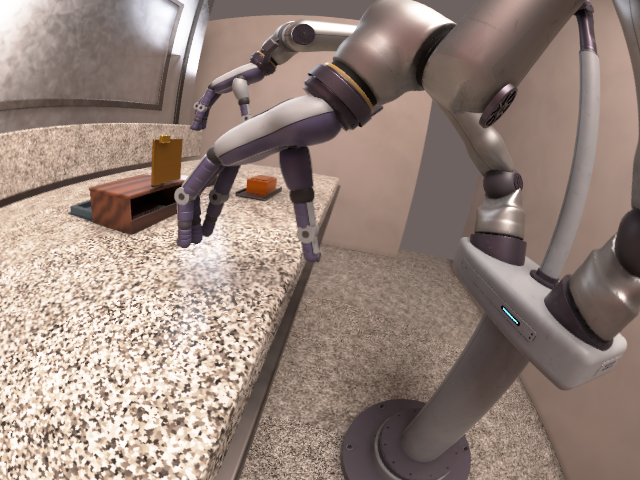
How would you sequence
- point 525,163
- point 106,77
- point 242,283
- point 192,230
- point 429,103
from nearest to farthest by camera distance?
point 192,230 < point 242,283 < point 106,77 < point 525,163 < point 429,103

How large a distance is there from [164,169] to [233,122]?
217.4cm

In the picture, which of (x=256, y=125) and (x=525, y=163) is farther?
(x=525, y=163)

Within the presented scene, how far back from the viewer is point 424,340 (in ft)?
4.545

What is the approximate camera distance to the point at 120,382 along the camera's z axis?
0.455 ft

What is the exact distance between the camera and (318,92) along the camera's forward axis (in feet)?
0.548

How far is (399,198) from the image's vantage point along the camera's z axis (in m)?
2.310

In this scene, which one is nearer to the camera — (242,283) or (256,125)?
(256,125)

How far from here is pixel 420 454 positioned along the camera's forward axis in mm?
557

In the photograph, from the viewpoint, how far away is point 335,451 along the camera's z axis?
709 millimetres

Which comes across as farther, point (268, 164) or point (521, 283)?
point (268, 164)

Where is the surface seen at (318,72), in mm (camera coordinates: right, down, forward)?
(-1, -127, 164)

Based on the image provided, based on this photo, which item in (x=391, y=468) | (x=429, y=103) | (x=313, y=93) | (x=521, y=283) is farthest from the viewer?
(x=429, y=103)

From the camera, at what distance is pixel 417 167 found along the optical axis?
2185 millimetres

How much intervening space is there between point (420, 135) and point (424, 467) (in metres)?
2.367

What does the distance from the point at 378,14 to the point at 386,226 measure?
235.9cm

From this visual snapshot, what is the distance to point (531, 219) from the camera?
1.294m

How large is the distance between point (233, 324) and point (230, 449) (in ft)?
0.418

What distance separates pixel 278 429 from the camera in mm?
769

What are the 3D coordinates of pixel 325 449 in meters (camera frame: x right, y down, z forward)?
(0.020, 0.771, 0.714)

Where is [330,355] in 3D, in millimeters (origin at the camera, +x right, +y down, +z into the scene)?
(53, 587, 1201)

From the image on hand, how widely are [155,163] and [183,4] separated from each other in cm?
177.3

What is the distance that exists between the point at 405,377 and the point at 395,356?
0.503 ft
